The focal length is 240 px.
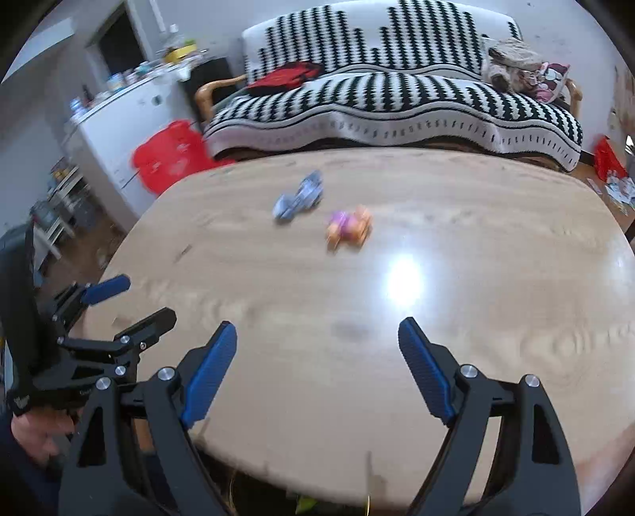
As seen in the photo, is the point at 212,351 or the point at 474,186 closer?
the point at 212,351

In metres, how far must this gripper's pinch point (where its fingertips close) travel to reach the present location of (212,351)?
0.06

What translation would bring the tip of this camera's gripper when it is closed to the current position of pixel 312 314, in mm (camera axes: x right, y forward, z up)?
(-7, 133, -22)

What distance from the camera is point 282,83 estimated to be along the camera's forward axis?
844 millimetres

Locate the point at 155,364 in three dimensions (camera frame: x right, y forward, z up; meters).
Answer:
(-0.224, 0.257, -0.144)

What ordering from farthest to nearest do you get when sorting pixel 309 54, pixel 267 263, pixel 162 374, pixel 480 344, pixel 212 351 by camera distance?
1. pixel 309 54
2. pixel 267 263
3. pixel 480 344
4. pixel 212 351
5. pixel 162 374

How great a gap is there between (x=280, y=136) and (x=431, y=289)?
83.3 cm

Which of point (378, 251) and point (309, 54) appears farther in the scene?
point (309, 54)

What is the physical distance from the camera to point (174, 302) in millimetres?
319

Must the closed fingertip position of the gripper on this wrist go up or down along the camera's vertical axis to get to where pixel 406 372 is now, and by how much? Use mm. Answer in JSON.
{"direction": "down", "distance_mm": 69}

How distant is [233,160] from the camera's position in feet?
3.19

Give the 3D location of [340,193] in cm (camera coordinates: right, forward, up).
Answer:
(3.5, 38.2, 10.7)

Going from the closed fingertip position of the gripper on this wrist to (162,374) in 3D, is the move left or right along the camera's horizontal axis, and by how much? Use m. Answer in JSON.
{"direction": "left", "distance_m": 0.056}

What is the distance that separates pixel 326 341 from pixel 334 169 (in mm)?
315

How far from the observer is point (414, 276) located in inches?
10.30

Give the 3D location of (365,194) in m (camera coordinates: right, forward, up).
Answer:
(0.073, 0.367, 0.103)

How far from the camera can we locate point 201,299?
1.015 feet

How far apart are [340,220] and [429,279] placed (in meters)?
0.13

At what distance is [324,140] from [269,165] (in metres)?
0.41

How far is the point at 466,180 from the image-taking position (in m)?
0.34

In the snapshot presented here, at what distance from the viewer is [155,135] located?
77.5 cm

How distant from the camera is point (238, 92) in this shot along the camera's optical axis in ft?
3.34

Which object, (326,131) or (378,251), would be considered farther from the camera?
(326,131)

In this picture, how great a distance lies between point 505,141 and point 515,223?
602mm

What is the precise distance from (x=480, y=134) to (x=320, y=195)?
674 mm

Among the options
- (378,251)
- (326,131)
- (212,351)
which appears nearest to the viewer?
(212,351)

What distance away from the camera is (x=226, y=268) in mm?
335
